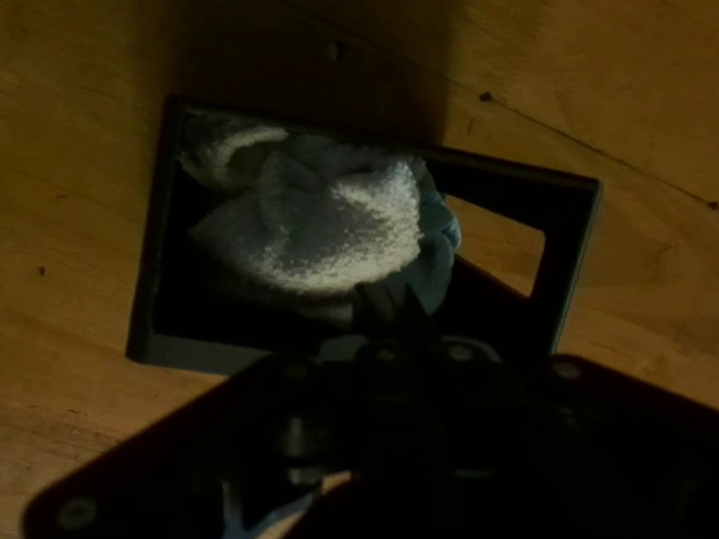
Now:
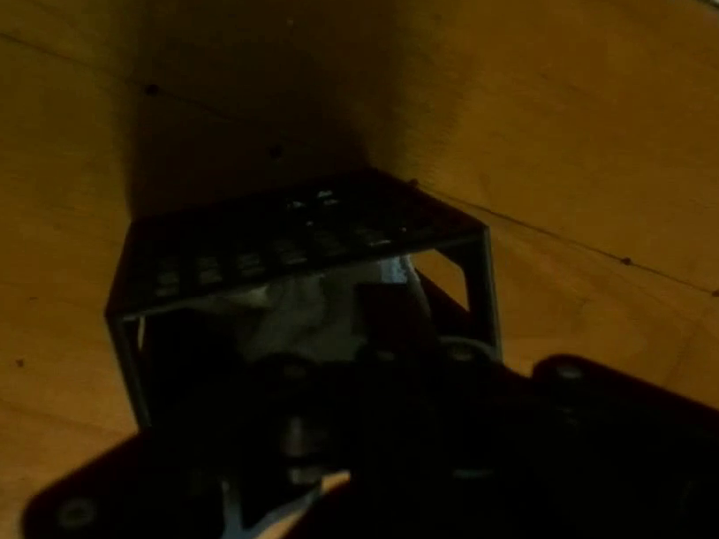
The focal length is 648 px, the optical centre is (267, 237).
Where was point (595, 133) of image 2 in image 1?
[688, 56]
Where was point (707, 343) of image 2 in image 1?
out of view
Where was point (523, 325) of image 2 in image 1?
[596, 271]
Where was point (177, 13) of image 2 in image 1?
out of view
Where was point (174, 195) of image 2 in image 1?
[225, 90]
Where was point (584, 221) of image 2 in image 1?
[669, 155]
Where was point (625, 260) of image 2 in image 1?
[712, 204]
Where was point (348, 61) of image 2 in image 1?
out of view
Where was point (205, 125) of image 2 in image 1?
[264, 12]
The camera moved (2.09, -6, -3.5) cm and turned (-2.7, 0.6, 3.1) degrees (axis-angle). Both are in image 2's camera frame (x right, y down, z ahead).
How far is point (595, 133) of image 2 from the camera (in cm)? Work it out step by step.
Same point in image 1: (688, 56)
Lens distortion: small
Corrected for the turn = (688, 56) rotated by (2.7, -0.6, -3.1) degrees = (673, 1)
Disparity in y = 1 - 133 = -132 px
Pixels from centre = 1 - 237 = -236 px
Depth = (focal length * move down - pixels from centre * move ahead) / disparity = (648 * (-6) - (-236) * (-3.5)) / (-132) = (-3888 - 826) / (-132) = -4714 / (-132) = 35.7 cm
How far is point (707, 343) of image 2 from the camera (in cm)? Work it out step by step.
Same point in image 1: out of view, so can't triangulate
Estimated depth: about 40.5 cm
